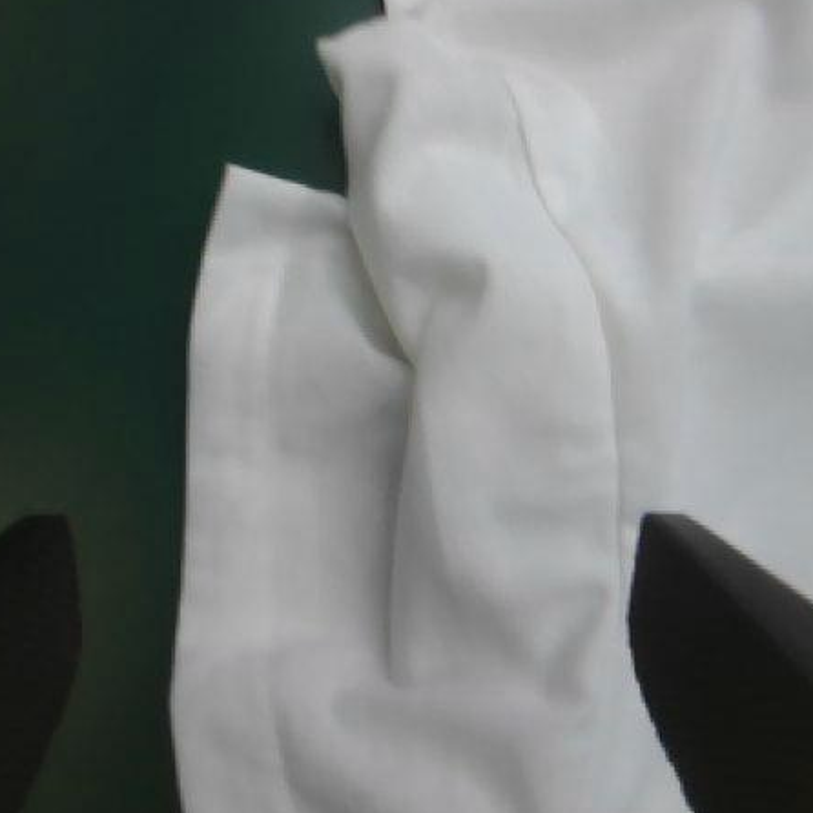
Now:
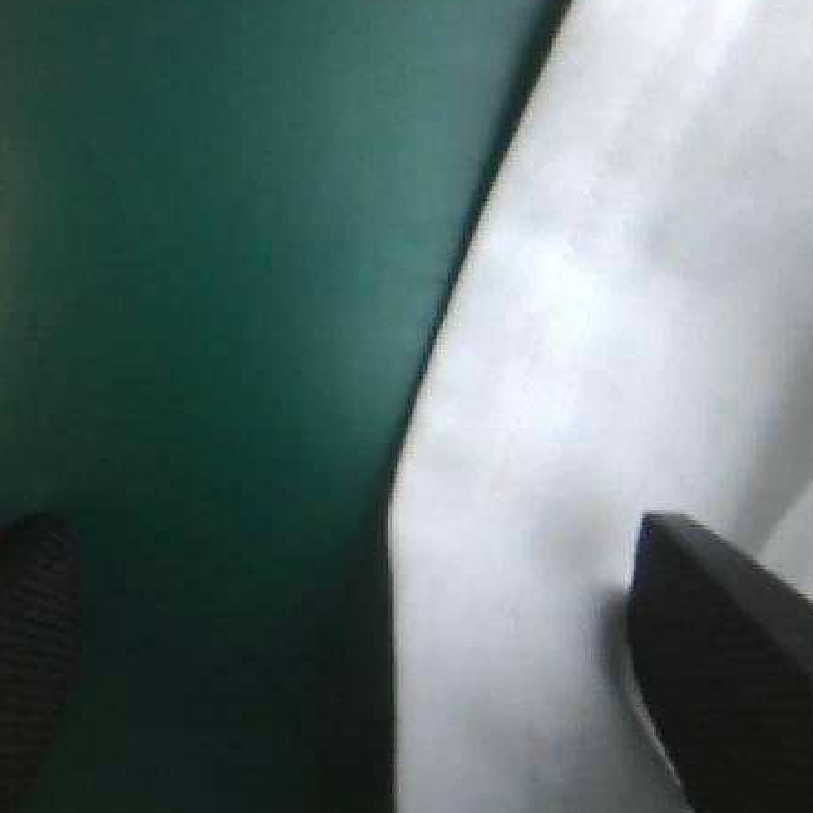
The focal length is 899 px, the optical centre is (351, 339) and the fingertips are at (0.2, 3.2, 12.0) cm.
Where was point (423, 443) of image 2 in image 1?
[187, 592]
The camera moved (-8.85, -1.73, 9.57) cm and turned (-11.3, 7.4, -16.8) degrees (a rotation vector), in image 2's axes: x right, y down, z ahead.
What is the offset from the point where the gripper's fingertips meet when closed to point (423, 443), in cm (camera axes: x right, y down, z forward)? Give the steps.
In image 1: (187, 592)
Lens distortion: small
With the camera's turn undone = (187, 592) rotated by (11.3, -7.4, 16.8) degrees = (30, 342)
Disparity in x = 30 - 423 = -393 px
Pixels from centre = 30 - 351 = -321 px
Depth = (focal length × move right - pixels from centre × move ahead) / disparity = (899 × (-8.85) - (-321) × 9.57) / (-393) = (-7956.15 - (-3071.97)) / (-393) = -4884.18 / (-393) = 12.4 cm
Right of the camera = (x - centre x) × depth / focal length = (423 - 351) × 12.4 / 899 = 1.0 cm
Down from the camera = (y - centre y) × depth / focal length = (443 - 339) × 12.4 / 899 = 1.4 cm
Offset = (right, down, depth) - fingertips = (1.0, 1.4, 12.4) - (0.2, 3.2, 12.0) = (0.8, -1.8, 0.4) cm
Is that point where the fingertips would close? maybe
